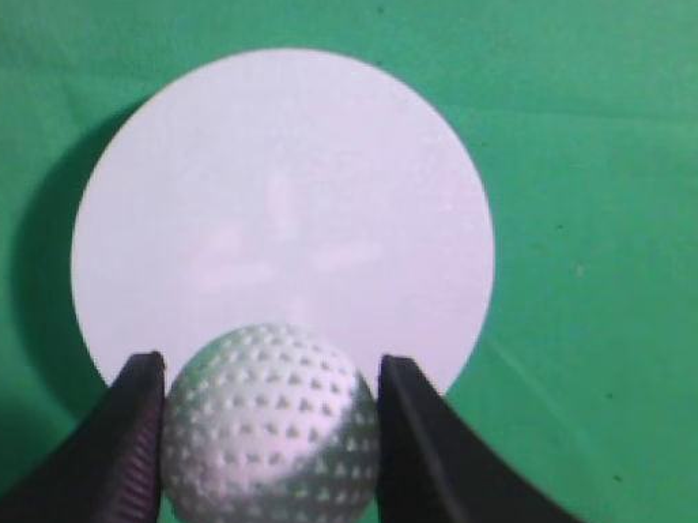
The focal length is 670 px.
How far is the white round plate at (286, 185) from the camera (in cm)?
19.2
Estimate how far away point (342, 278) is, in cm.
19.4
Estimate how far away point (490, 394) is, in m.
0.199
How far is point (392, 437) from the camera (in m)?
0.100
